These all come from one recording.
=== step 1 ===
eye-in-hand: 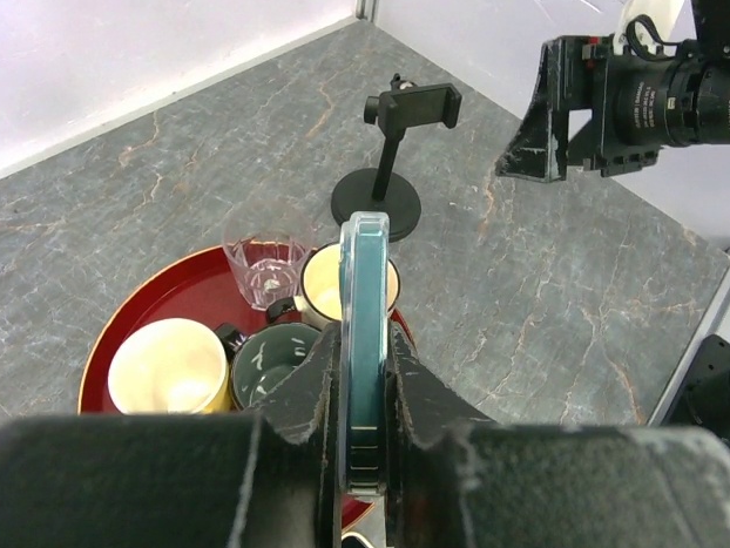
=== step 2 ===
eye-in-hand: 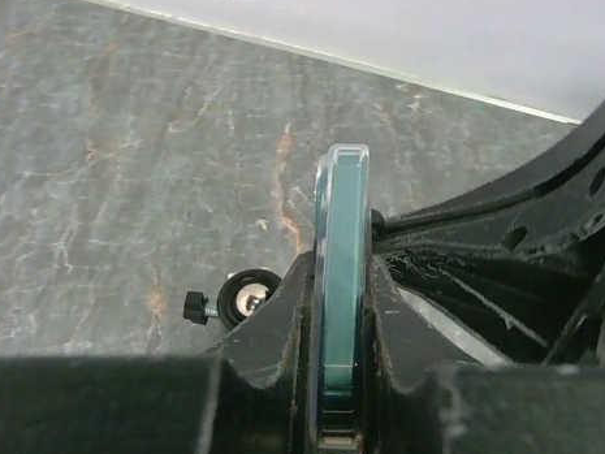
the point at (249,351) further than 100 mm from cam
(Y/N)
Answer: N.
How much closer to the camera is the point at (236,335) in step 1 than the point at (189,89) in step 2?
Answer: 94 mm.
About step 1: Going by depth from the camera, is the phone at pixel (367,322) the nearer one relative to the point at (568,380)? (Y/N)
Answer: Y.
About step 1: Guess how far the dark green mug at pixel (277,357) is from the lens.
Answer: About 406 mm.
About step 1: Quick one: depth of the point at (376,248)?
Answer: About 119 mm.
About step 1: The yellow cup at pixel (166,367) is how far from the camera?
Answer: About 351 mm.
